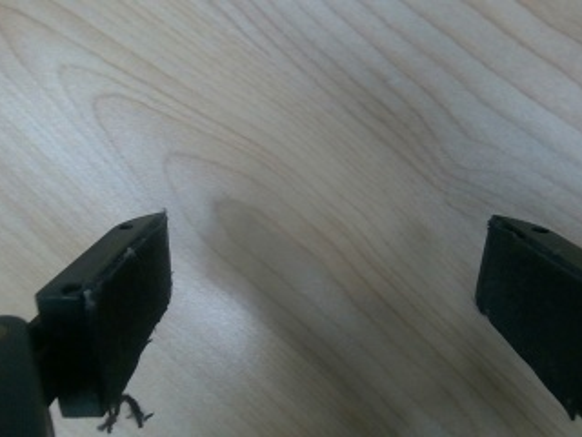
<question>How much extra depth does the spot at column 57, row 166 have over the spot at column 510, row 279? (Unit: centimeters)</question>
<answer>about 3.9 centimeters</answer>
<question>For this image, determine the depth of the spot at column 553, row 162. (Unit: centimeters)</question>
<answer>about 11.6 centimeters</answer>
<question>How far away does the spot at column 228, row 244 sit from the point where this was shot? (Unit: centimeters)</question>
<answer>about 12.2 centimeters</answer>
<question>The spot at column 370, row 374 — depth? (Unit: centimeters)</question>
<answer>about 12.2 centimeters</answer>
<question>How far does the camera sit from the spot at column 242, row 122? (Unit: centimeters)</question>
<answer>about 12.1 centimeters</answer>
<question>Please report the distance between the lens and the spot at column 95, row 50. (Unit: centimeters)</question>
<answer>about 12.2 centimeters</answer>
